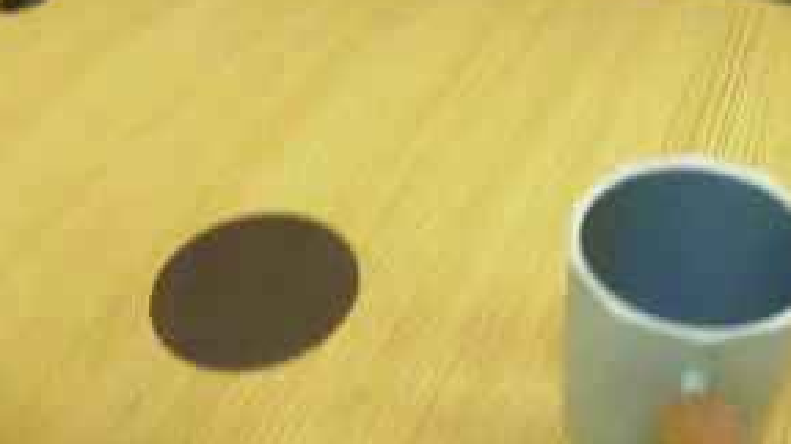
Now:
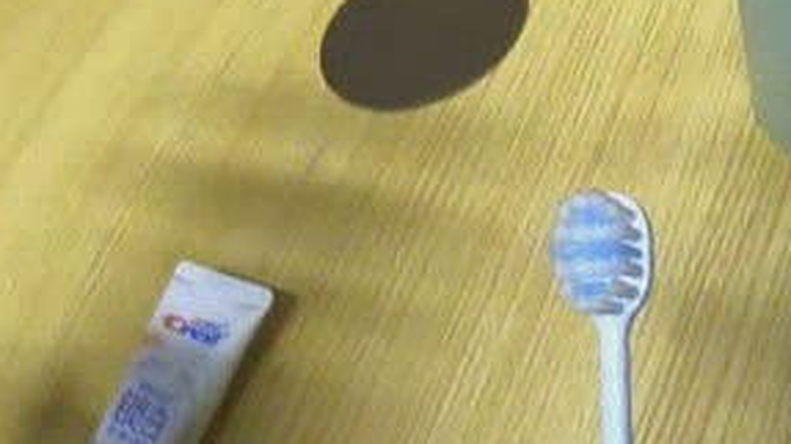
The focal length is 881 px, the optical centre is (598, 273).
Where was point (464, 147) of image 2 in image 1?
[281, 421]
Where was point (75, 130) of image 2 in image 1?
out of view
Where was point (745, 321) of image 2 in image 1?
out of view
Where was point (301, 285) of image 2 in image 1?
out of view
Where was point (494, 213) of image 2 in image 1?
out of view
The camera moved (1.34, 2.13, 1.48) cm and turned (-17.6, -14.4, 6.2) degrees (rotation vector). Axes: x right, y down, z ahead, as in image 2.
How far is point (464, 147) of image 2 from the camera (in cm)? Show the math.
In image 1: (281, 421)
Lens distortion: too large to triangulate
Depth ≈ 31.0 cm
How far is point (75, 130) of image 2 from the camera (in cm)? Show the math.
In image 1: out of view, so can't triangulate
Depth ≈ 36.8 cm
